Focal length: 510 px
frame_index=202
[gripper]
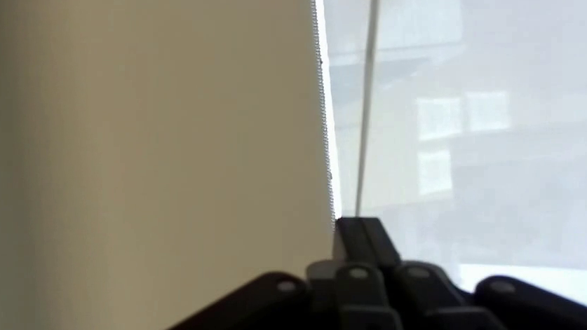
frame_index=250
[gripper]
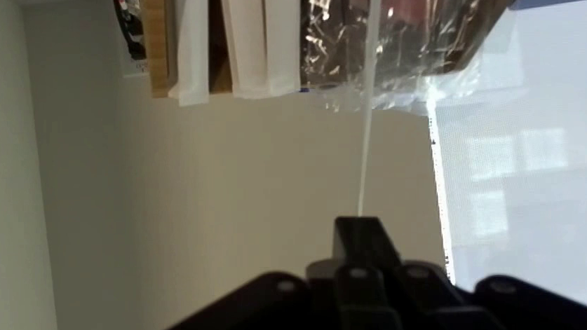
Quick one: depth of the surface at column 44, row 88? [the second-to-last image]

817mm.

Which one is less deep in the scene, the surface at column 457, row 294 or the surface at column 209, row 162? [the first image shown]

The surface at column 457, row 294.

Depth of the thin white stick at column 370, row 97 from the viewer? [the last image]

266mm.

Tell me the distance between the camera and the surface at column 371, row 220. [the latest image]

163mm.

